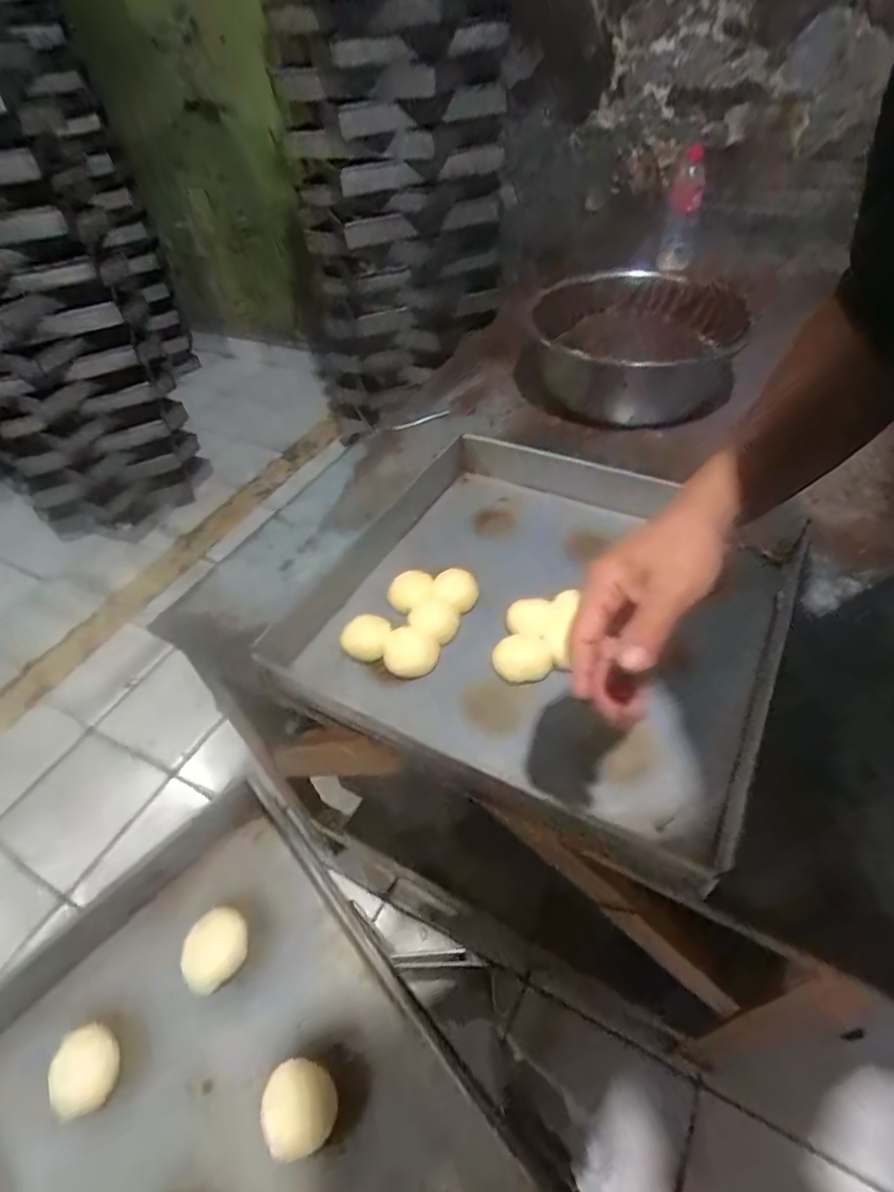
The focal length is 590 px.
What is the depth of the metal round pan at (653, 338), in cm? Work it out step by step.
Opposite edges: (528, 328), (750, 328)
Actual size ≈ 37.2 cm
Apparent size = 750 − 528 = 222 px
Distance = focal length × actual size / apparent size = 590 × 37.2 / 222 = 98.9 cm
